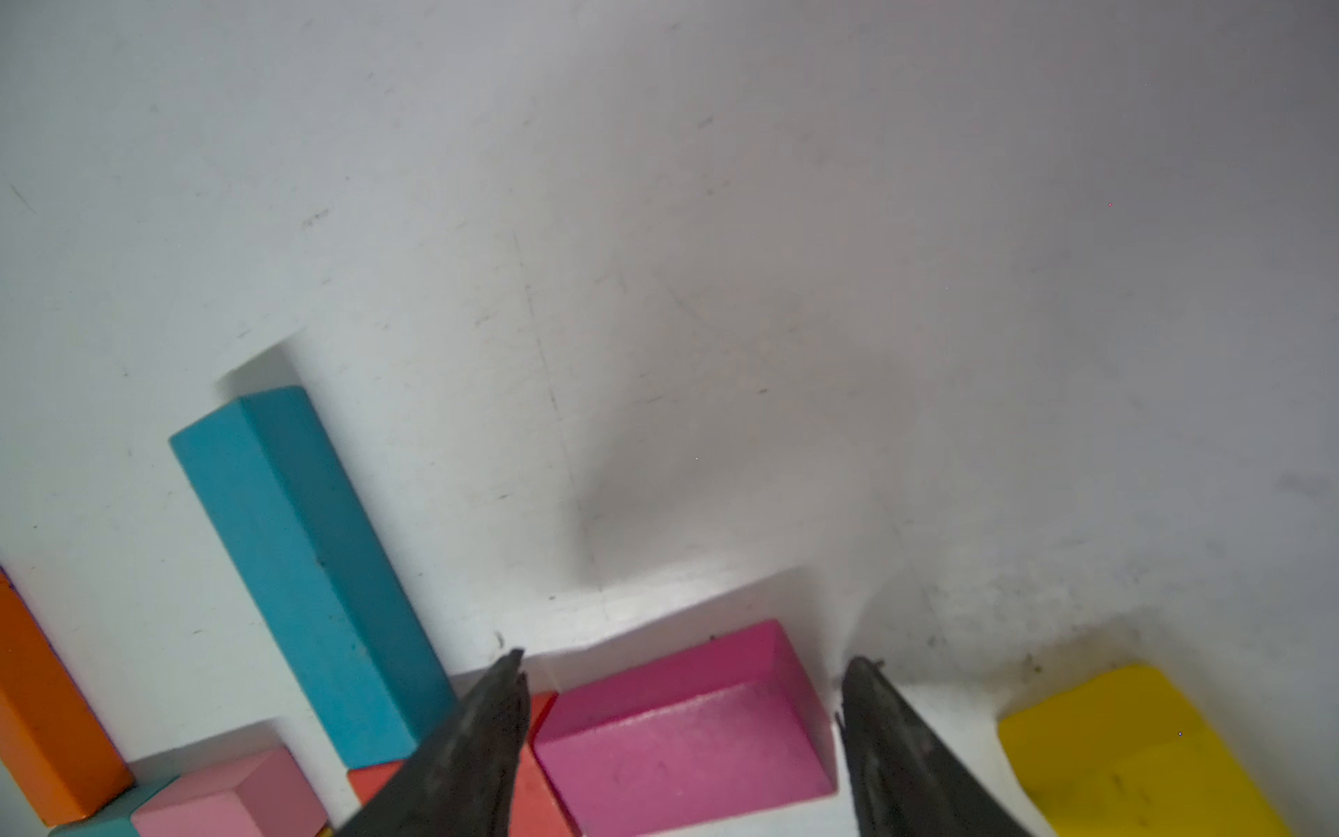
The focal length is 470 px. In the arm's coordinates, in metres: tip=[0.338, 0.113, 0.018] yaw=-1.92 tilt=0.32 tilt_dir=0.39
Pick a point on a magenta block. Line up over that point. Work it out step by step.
Magenta block: pixel (681, 740)
Spot straight below the gripper: (670, 683)
Gap right in the image ~ 0.003 m
Gap up in the image ~ -0.009 m
Image right, in the arm's axes = (cos(yaw), sin(yaw)) = (cos(-1.92), sin(-1.92)) = (-0.342, -0.940)
Image up, in the arm's axes = (-sin(yaw), cos(yaw)) = (0.940, -0.342)
Move = gap right * image right + gap up * image up = 0.003 * (-0.342, -0.940) + (-0.009) * (0.940, -0.342) = (-0.009, 0.000) m
Target = tip + move = (0.338, 0.113) + (-0.009, 0.000) = (0.329, 0.113) m
Length of the move = sqrt((-0.009)**2 + 0.000**2) = 0.009 m
Lined up to begin with (within 0.02 m)? 0.009 < 0.02, so yes
